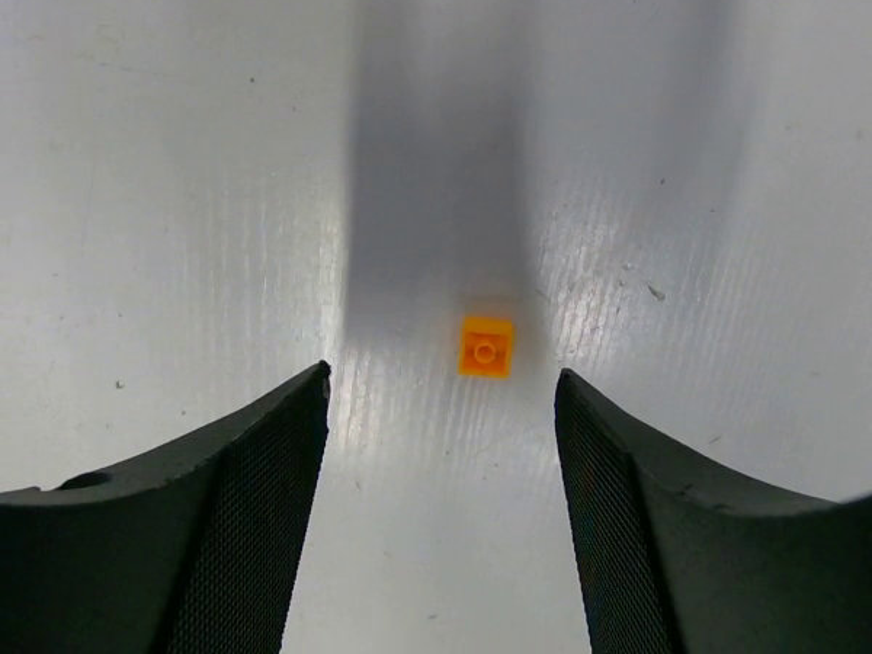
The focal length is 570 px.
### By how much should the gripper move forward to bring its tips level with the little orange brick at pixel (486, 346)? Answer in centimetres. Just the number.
2.3

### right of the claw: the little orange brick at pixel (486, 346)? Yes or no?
Yes.

